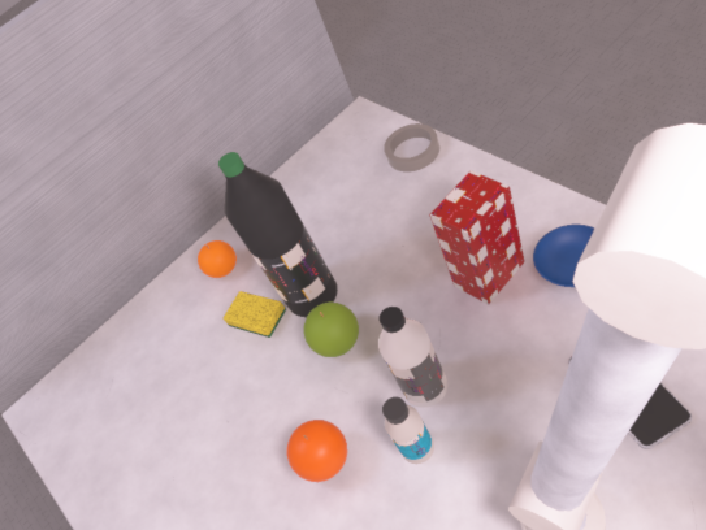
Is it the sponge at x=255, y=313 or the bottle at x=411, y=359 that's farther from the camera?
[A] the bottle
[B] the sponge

[B] the sponge

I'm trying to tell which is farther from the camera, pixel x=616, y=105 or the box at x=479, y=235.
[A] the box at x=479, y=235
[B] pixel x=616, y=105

[B] pixel x=616, y=105

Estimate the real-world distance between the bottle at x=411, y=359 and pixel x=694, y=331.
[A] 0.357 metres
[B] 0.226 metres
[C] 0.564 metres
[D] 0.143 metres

[C] 0.564 metres

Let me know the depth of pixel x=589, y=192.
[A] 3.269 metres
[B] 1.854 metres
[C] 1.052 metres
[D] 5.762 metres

[B] 1.854 metres

